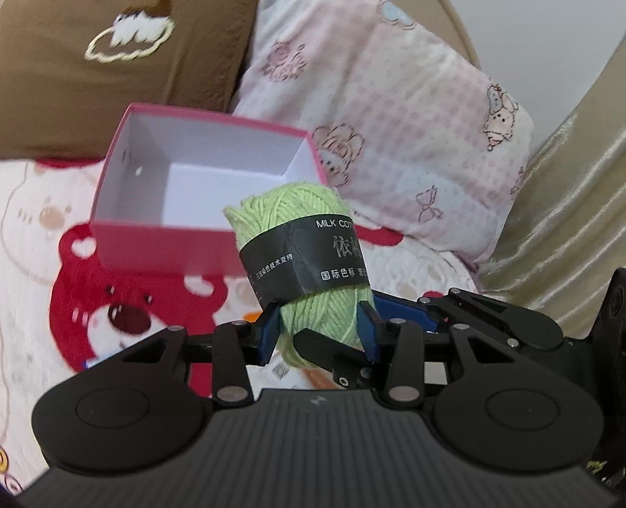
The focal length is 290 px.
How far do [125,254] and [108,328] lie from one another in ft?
0.288

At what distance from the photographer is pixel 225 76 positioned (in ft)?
1.277

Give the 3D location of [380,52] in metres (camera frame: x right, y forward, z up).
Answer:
(0.103, 0.390, 0.303)

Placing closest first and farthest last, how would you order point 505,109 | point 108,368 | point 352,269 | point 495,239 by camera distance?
point 108,368 < point 352,269 < point 505,109 < point 495,239

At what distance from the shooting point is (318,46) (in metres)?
0.371

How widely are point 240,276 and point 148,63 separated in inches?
13.59

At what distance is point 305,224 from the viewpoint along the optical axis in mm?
146

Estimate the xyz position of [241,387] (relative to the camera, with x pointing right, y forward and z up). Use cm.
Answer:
(-1.8, 6.4, -3.6)

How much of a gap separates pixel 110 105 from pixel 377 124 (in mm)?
438

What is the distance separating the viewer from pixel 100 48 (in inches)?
11.03

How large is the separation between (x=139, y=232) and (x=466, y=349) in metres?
0.281

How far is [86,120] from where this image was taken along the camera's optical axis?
313 mm

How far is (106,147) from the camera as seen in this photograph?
35.3 centimetres

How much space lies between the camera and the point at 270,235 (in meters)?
0.148

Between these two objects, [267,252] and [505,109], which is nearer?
[267,252]

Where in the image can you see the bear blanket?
[51, 321]

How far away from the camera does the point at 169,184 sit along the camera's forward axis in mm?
405

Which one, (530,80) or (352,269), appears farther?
(530,80)
